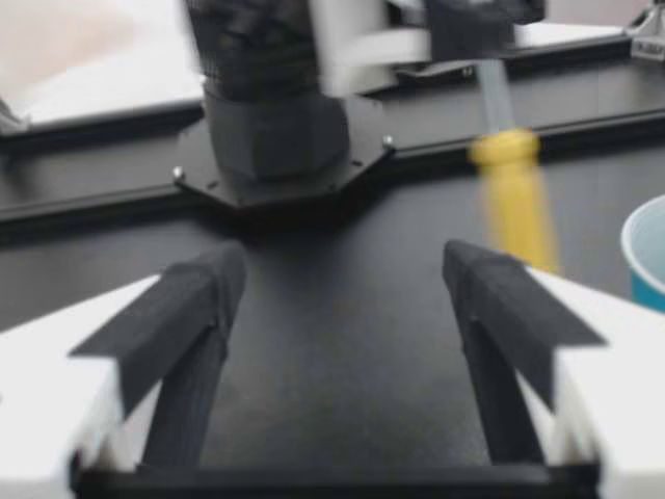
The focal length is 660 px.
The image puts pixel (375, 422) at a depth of 0.39 m.
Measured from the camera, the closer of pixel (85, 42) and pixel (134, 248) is pixel (134, 248).
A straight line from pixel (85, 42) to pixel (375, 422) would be 0.58 m long.
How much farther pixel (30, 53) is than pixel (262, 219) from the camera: 0.16 m.
